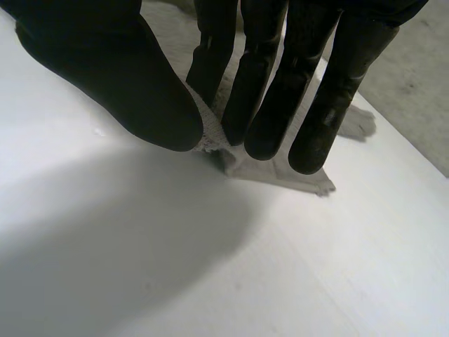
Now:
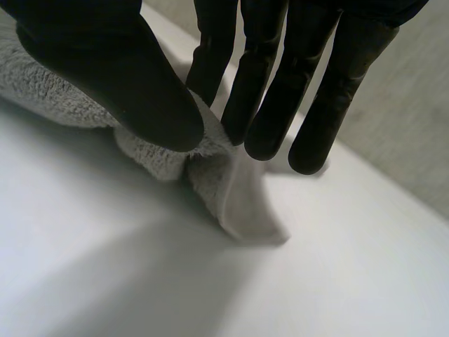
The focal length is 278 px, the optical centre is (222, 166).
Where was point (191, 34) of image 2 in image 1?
out of view
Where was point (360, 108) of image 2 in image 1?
[413, 80]
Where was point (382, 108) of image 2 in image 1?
[440, 82]
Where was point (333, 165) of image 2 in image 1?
[376, 134]
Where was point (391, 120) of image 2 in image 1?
[447, 96]
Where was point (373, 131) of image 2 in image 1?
[423, 107]
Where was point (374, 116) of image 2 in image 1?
[428, 91]
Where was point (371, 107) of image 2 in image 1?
[427, 79]
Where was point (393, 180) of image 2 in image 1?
[434, 161]
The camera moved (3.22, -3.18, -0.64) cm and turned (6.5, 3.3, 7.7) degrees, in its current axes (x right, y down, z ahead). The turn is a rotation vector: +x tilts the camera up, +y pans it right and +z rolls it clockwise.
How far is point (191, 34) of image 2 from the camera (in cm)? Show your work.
In image 1: out of view, so can't triangulate
Depth by eye ≈ 80.2 cm
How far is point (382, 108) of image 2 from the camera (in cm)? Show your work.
In image 1: (440, 82)
Lens distortion: small
Without the rotation = (440, 82) rotated by (-6.5, -3.3, -7.7) degrees = (399, 93)
Shift in x = 399 − 382 = 17 px
Pixels from centre = 399 − 222 = 177 px
Depth = (focal length × move right − pixels from centre × move ahead) ÷ shift = (278 × 3.22 − 177 × (-0.64)) ÷ 17 = (895.16 − (-113.28)) ÷ 17 = 1008.44 ÷ 17 = 59.3 cm
